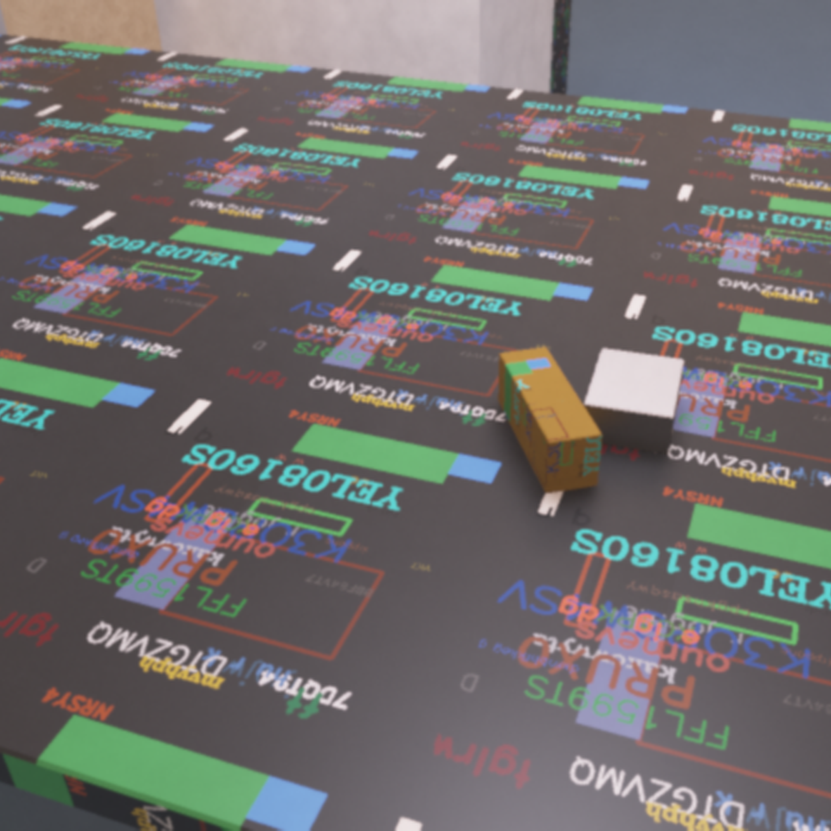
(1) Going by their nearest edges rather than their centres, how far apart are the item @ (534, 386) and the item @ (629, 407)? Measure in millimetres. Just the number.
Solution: 7
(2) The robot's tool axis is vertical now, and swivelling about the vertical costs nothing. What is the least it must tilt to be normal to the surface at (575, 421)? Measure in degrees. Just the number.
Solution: 0
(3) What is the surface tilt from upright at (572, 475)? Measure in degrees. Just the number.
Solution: 0
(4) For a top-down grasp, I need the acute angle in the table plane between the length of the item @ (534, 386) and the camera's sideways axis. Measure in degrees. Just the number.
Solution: 78
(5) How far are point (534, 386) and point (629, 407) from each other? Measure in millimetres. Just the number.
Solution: 65
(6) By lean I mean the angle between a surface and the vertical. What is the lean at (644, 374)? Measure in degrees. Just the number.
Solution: 90
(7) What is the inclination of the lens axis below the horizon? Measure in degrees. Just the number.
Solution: 34
